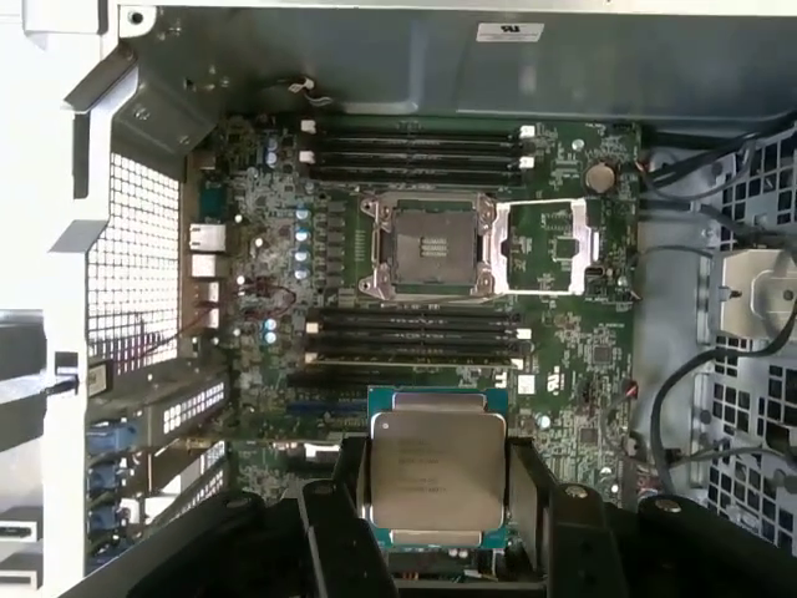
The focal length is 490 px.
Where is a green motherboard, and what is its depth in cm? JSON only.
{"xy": [330, 193], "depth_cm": 34.6}
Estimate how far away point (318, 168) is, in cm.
34.1
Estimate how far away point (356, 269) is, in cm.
34.7
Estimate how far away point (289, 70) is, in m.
0.279
